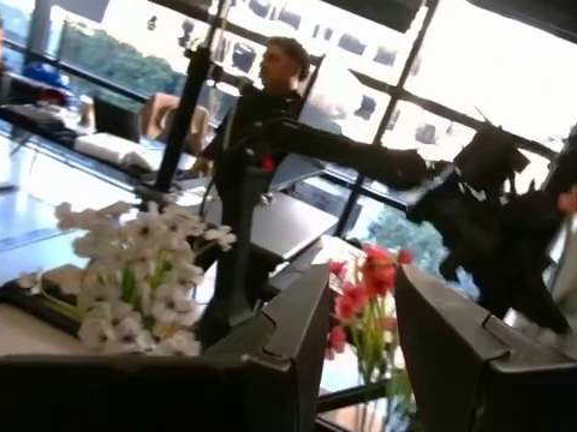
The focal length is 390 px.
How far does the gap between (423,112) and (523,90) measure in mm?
681

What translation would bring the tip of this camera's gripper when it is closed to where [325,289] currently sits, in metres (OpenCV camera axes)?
(-0.011, -0.003, -0.018)

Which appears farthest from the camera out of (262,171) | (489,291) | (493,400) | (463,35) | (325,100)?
(463,35)

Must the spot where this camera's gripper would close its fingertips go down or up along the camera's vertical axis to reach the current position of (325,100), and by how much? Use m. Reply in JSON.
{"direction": "up", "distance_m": 0.308}

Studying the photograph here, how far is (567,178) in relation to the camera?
45.3 centimetres

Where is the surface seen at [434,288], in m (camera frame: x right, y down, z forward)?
(0.034, 0.017, 0.087)

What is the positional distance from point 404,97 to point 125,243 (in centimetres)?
268.1

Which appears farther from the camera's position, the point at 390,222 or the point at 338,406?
the point at 390,222

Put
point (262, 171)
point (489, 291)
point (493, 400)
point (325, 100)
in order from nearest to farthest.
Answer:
point (493, 400)
point (489, 291)
point (262, 171)
point (325, 100)

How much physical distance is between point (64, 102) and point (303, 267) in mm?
1780

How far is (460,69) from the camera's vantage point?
2.592 metres

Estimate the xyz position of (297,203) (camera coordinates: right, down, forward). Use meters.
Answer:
(0.038, -0.048, 1.483)

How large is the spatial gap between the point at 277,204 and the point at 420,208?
0.932 meters

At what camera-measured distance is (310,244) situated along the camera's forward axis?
118.8 centimetres

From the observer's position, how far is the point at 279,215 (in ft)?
4.115

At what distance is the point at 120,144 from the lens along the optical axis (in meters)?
2.000

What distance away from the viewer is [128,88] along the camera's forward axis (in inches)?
117.46

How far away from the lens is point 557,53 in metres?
2.428

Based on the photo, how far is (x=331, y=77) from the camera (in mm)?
925

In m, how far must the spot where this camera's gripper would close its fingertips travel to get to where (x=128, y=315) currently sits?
0.276

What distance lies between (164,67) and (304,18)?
108.2 cm

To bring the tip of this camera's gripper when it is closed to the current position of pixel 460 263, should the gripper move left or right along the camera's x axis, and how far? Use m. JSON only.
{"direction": "right", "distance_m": 0.157}

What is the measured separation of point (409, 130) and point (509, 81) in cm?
73.9

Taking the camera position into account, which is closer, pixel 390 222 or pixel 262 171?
pixel 262 171

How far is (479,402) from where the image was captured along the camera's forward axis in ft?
0.190

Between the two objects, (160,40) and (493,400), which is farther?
(160,40)

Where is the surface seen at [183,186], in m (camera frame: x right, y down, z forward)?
(-0.302, -0.085, 1.163)
